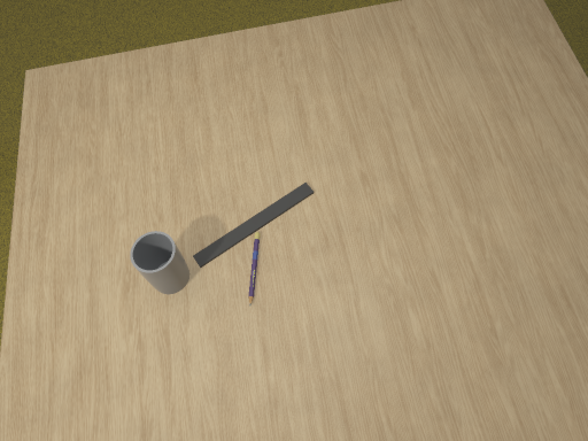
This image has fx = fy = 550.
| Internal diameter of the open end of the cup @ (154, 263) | 63 mm |
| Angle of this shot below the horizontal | 62 deg |
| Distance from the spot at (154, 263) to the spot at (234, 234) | 145 mm |
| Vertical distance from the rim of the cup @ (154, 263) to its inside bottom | 100 mm |
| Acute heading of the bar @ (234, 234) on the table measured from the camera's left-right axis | 35 deg |
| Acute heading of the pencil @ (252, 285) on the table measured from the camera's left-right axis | 87 deg |
